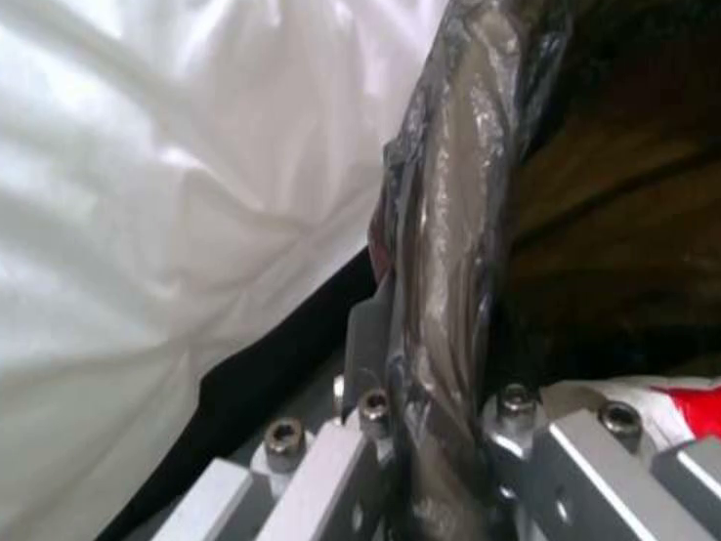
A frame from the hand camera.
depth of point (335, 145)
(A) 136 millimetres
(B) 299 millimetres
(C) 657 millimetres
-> B
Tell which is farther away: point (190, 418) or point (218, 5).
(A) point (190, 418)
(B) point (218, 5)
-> A
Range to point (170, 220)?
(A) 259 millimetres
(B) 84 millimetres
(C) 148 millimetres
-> A
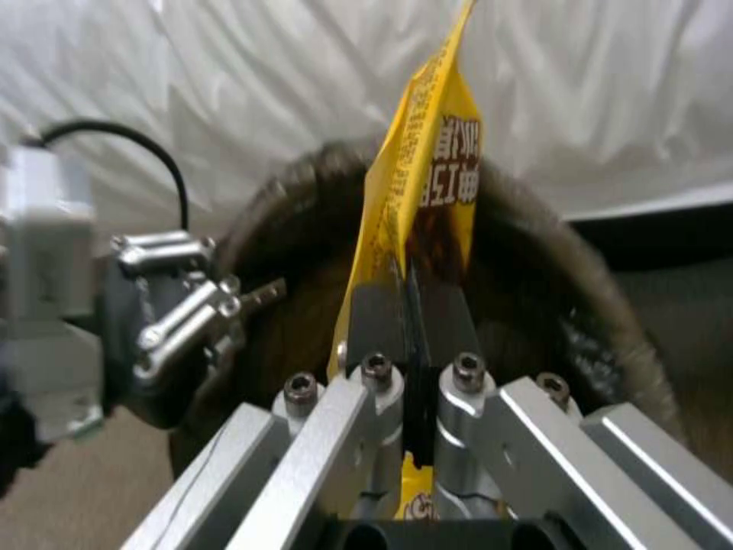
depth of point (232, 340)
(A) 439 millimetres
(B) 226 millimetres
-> B
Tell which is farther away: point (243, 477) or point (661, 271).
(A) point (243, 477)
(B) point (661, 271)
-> B
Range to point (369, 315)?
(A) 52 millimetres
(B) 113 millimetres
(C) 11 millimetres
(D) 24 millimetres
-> B
